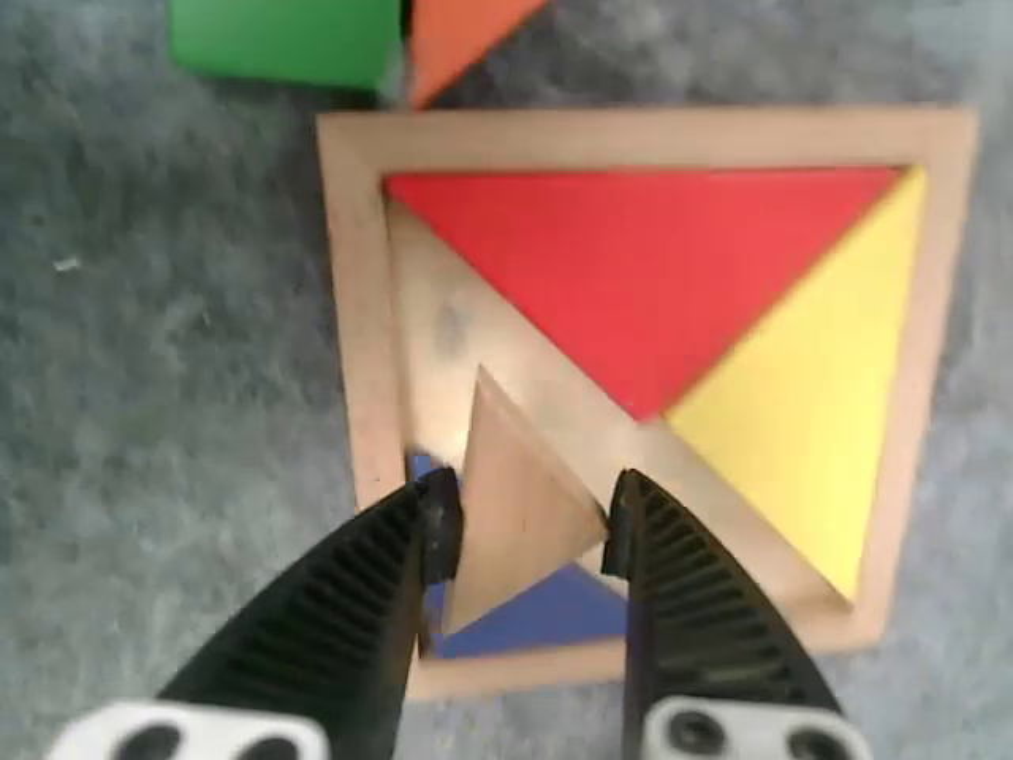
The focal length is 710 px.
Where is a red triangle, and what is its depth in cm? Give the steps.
Location: (644, 269)
Edges: (643, 171), (647, 415)
Size in the image = √((647 - 643)² + (415 - 171)²) = 244 px
Real size ≈ 4.7 cm
Depth = focal length · real size / size in the image = 710 · 4.7 / 244 = 13.7 cm
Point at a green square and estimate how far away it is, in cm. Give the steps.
Location: (342, 43)
Edges: (171, 45), (399, 45)
Size in the image = 399 - 171 = 228 px
Real size ≈ 3.4 cm
Depth = focal length · real size / size in the image = 710 · 3.4 / 228 = 10.6 cm
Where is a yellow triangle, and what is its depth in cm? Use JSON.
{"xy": [785, 418], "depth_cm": 14.9}
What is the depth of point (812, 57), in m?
0.135
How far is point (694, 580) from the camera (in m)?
0.100
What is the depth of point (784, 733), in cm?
7.3
